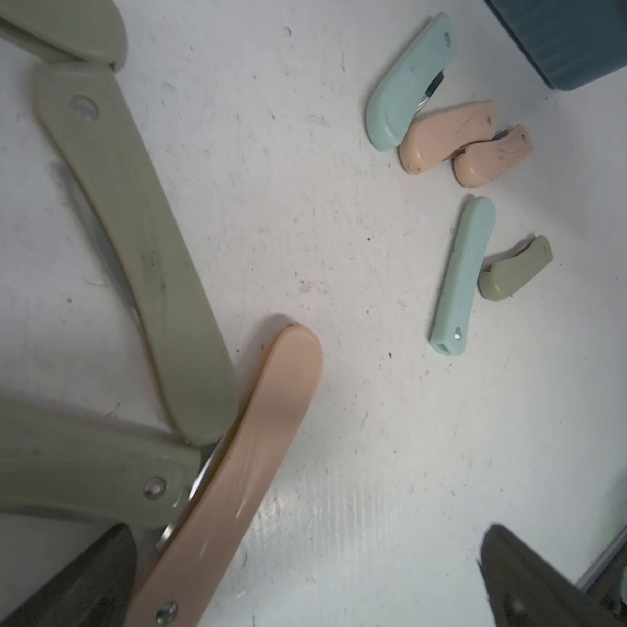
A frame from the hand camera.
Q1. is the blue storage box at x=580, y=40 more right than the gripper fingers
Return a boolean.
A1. True

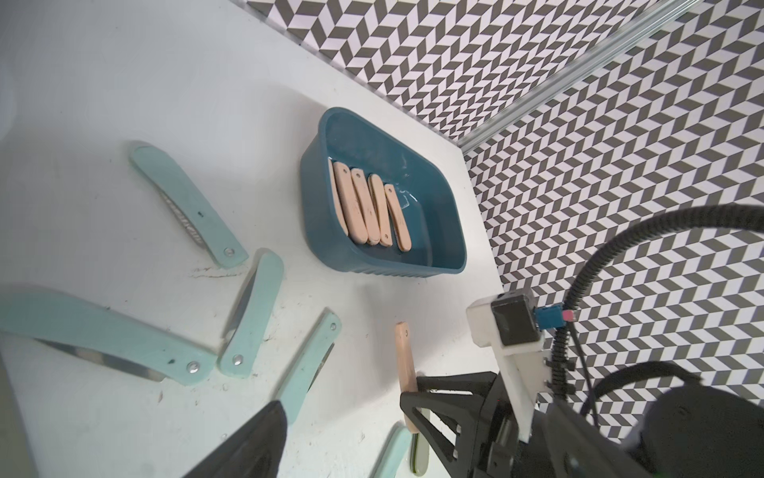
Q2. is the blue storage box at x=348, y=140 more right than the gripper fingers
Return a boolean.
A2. False

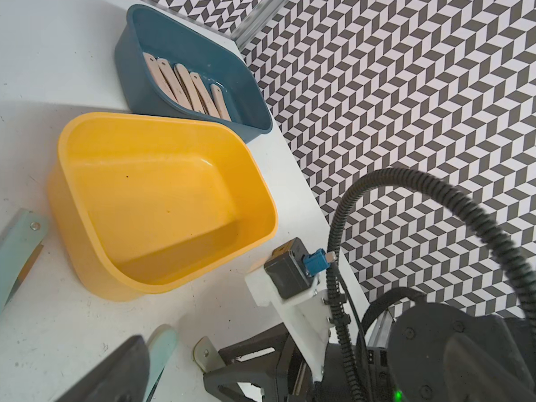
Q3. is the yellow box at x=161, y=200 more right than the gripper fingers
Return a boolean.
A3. False

